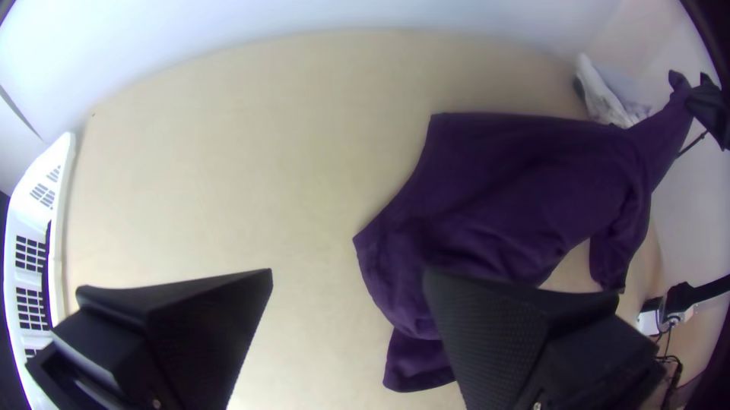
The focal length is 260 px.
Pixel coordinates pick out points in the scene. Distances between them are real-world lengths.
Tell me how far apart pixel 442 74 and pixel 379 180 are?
0.697ft

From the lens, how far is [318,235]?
23.6 centimetres

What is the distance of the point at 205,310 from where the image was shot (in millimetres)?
60

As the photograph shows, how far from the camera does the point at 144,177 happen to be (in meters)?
0.238

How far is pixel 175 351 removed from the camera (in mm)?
46

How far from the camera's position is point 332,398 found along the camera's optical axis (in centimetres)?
18.8

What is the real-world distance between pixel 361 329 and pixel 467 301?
16.2cm

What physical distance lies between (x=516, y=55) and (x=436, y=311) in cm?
57.7

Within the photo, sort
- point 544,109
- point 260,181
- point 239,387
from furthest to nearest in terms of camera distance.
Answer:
point 544,109 → point 260,181 → point 239,387

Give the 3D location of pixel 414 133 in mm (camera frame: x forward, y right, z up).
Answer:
(285, 77, 88)

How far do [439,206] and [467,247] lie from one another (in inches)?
2.12

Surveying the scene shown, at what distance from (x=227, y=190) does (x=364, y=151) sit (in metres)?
0.146

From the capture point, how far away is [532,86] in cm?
36.2

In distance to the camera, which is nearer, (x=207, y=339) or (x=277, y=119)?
(x=207, y=339)

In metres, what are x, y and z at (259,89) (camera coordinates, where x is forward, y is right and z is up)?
(0.288, -0.108, 0.149)

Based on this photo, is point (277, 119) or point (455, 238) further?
point (277, 119)

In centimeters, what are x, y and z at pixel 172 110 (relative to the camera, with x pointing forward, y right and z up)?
(27.0, -22.8, 13.1)

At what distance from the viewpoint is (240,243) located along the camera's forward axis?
0.744ft

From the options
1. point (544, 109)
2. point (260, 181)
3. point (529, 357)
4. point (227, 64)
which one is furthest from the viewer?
point (544, 109)

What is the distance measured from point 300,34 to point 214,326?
411 millimetres

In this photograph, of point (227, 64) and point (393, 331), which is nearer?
point (393, 331)

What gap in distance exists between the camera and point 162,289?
0.056 meters

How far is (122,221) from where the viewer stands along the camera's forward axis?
0.715 feet
